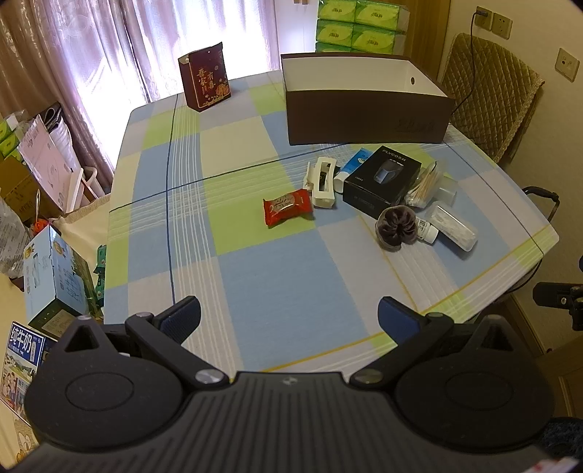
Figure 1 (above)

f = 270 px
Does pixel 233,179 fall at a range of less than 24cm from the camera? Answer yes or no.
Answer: No
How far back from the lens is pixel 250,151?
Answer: I'd estimate 48.9cm.
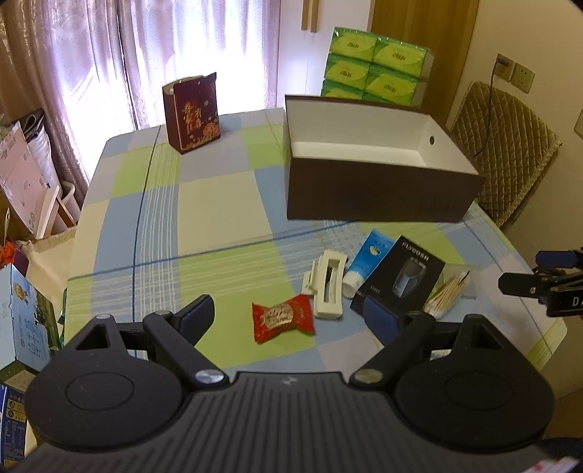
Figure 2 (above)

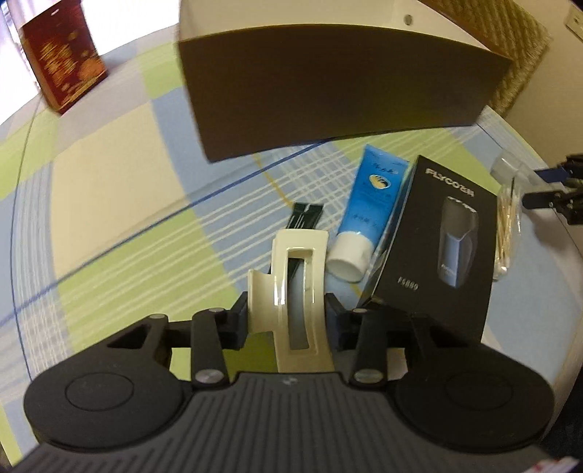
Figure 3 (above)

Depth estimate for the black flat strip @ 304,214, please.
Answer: I'd estimate 19.9cm.
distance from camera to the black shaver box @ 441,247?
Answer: 14.6cm, roughly.
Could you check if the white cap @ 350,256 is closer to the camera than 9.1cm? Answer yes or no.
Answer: No
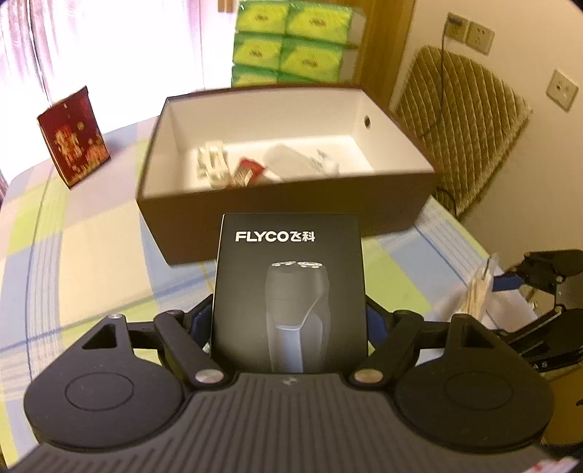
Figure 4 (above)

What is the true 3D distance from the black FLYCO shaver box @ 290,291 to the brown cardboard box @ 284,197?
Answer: It's about 14.0cm.
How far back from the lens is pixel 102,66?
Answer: I'd estimate 77.8cm.
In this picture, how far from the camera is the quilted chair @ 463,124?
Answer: It's about 62.8cm away.
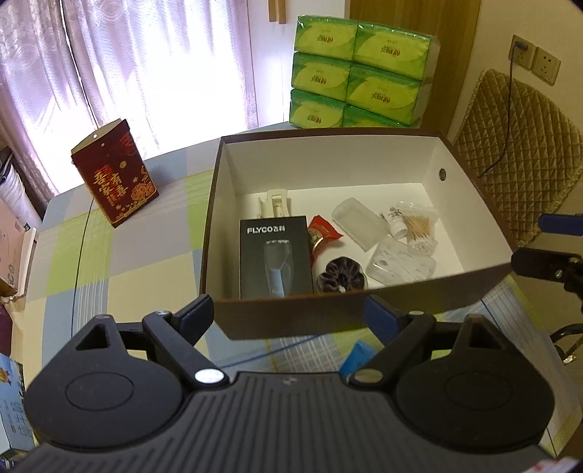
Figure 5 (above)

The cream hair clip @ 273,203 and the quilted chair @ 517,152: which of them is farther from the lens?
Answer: My answer is the quilted chair.
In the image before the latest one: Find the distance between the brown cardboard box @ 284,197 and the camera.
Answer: About 24.0cm.
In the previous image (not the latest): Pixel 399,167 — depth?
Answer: 36.3cm from the camera.
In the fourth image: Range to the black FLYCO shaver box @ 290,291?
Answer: 11.2cm or so.
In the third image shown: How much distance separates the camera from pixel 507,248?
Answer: Looks like 15.7cm.
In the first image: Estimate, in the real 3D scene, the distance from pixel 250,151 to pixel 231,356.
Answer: Around 35.9cm, point to point.
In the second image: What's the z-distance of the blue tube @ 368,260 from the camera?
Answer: That's 35.0cm.
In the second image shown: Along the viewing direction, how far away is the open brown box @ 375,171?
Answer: Approximately 33.9cm.
